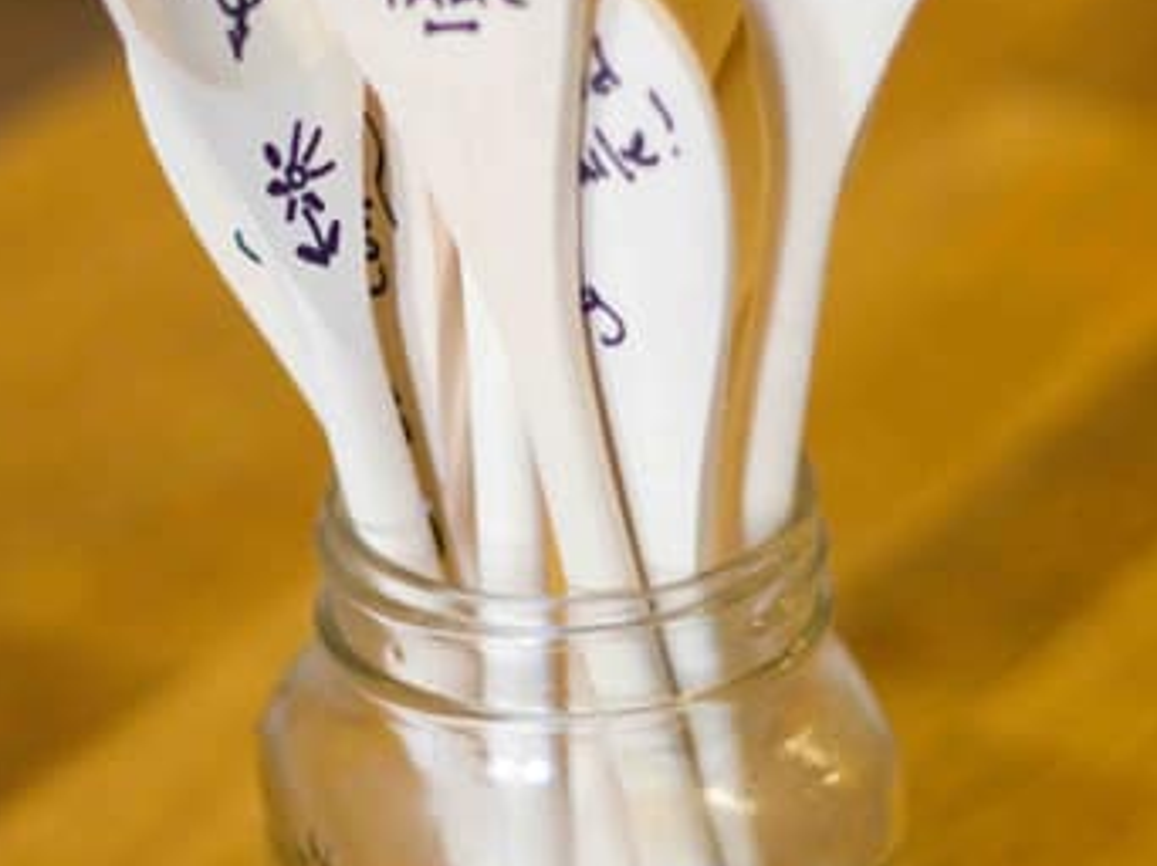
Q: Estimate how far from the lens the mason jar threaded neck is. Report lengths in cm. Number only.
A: 67.3
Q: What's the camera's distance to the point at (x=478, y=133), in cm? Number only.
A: 63.9
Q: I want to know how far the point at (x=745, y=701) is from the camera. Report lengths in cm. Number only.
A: 68.9
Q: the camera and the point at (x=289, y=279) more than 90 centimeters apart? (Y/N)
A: N
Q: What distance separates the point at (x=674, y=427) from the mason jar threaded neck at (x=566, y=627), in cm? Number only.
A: 2.9
